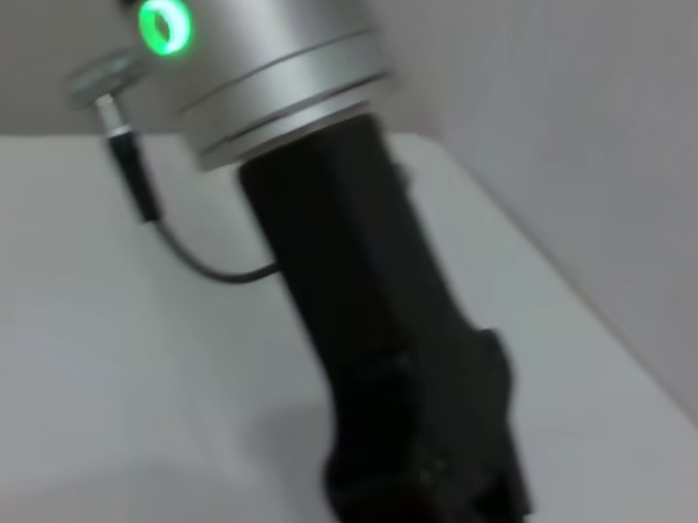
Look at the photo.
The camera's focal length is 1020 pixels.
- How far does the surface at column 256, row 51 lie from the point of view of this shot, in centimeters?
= 24.1
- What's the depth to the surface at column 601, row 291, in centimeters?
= 61.9
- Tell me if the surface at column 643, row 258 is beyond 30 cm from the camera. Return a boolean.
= True
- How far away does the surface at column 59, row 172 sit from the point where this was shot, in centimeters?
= 63.0
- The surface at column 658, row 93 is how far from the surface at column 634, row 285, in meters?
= 0.111
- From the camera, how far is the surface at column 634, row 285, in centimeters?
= 59.1
